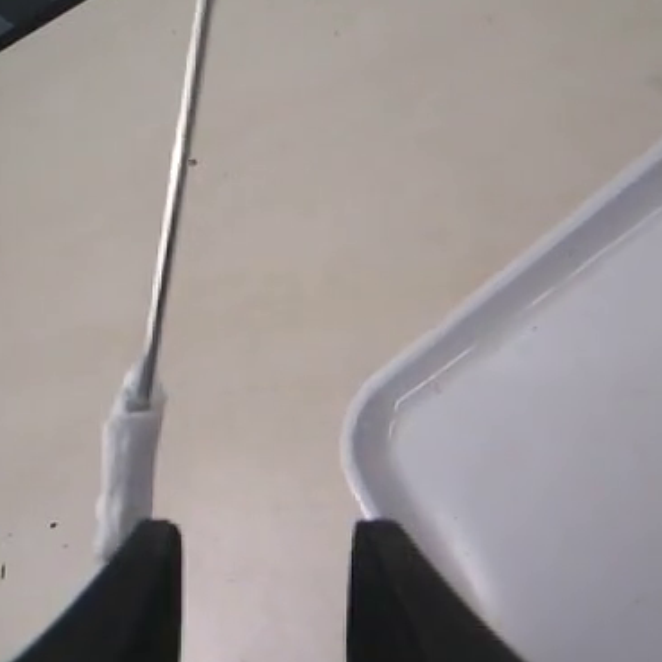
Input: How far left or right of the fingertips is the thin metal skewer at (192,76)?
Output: left by 4.0 cm
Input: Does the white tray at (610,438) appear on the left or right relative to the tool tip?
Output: right
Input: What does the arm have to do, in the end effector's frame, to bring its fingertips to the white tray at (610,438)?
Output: right by 11.3 cm, down by 5.7 cm, forward by 15.9 cm
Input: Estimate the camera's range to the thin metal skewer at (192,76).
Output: 51.4 cm
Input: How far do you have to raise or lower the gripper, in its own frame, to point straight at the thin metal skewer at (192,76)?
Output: up by 4.0 cm
